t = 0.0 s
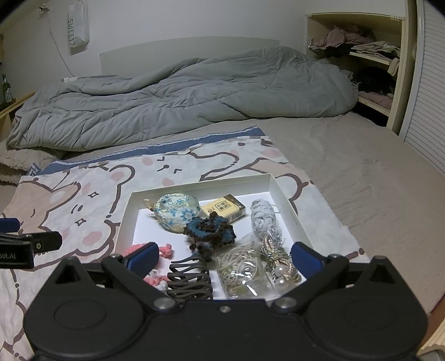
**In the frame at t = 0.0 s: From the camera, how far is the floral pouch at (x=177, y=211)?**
In camera coordinates, the floral pouch at (x=177, y=211) has a depth of 39.3 centimetres.

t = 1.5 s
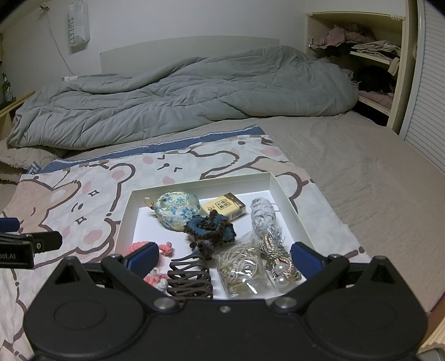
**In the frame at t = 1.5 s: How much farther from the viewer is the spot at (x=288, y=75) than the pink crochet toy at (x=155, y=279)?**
With the pink crochet toy at (x=155, y=279) set to zero depth, the spot at (x=288, y=75) sits at 66.1 centimetres.

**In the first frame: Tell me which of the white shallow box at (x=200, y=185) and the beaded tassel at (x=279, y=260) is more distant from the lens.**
Measured from the camera, the farther of the white shallow box at (x=200, y=185) and the beaded tassel at (x=279, y=260) is the white shallow box.

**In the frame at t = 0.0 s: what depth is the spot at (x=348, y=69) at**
Along the camera's viewing axis, the spot at (x=348, y=69) is 101.9 centimetres out.

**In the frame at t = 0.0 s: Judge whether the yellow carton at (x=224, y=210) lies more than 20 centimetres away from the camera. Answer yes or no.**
yes

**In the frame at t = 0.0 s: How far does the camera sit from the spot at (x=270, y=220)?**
Along the camera's viewing axis, the spot at (x=270, y=220) is 35.1 centimetres out.

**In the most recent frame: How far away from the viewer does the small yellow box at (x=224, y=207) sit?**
The photo places the small yellow box at (x=224, y=207) at a depth of 39.9 centimetres.

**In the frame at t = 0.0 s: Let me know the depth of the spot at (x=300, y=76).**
The depth of the spot at (x=300, y=76) is 92.0 centimetres.

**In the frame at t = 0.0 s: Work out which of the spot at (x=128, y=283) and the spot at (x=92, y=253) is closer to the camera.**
Comparing the spot at (x=128, y=283) and the spot at (x=92, y=253), the smaller distance from the camera belongs to the spot at (x=128, y=283).

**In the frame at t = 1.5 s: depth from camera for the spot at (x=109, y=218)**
From where the picture was taken, the spot at (x=109, y=218) is about 41.8 centimetres away.

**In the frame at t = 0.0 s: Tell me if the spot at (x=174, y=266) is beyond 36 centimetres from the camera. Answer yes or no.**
no

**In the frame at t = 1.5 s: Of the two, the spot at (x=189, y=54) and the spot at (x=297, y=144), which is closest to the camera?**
In the comparison between the spot at (x=189, y=54) and the spot at (x=297, y=144), the closer to the camera is the spot at (x=297, y=144).

